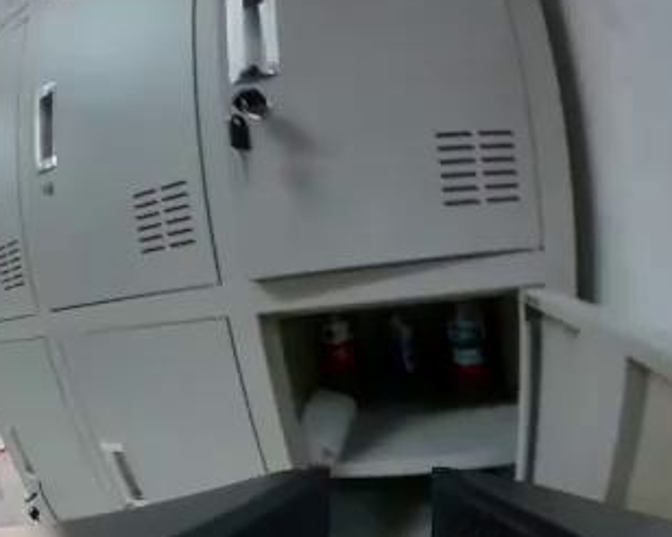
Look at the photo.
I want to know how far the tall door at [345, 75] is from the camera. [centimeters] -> Its depth is about 25.7 cm.
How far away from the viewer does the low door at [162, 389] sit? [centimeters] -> 33.6 cm.
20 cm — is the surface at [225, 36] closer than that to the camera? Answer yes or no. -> no
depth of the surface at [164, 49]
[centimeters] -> The depth is 29.7 cm.
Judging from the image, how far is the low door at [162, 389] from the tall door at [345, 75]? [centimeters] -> They're about 36.0 cm apart.
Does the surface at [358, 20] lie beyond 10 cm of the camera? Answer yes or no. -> yes
